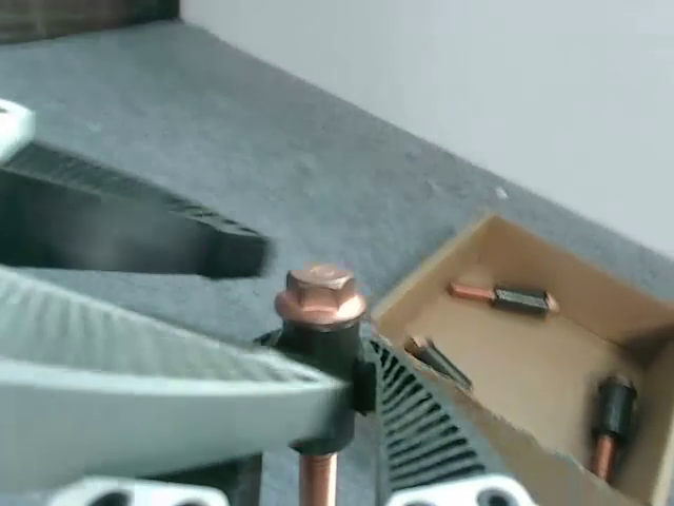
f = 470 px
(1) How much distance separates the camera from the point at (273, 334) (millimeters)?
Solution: ~123 millimeters
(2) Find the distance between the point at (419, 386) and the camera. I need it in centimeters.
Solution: ~10.1 centimeters
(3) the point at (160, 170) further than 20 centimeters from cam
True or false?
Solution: true
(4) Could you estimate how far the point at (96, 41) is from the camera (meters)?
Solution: ~0.704 meters
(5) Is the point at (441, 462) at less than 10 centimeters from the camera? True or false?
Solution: true
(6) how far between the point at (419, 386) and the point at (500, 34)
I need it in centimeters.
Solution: ~45.6 centimeters
